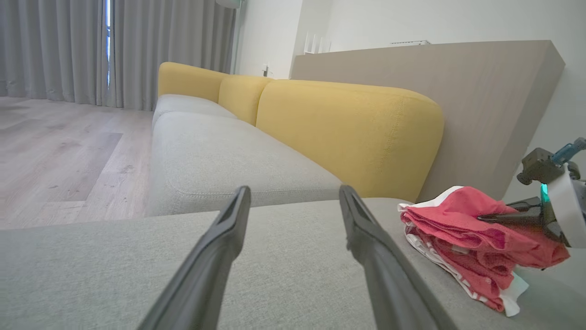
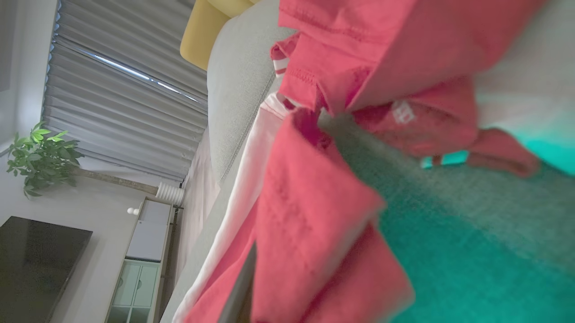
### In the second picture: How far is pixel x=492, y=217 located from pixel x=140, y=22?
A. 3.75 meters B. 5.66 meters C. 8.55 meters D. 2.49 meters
A. 3.75 meters

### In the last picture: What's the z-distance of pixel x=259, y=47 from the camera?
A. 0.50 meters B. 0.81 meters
A. 0.50 meters

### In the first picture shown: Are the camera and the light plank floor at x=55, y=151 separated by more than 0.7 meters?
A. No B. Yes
B. Yes

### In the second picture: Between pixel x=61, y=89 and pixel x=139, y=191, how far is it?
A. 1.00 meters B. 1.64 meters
B. 1.64 meters

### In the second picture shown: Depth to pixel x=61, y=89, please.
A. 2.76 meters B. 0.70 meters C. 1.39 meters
A. 2.76 meters

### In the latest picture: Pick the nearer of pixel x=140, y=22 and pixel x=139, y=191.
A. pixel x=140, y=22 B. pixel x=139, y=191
A. pixel x=140, y=22

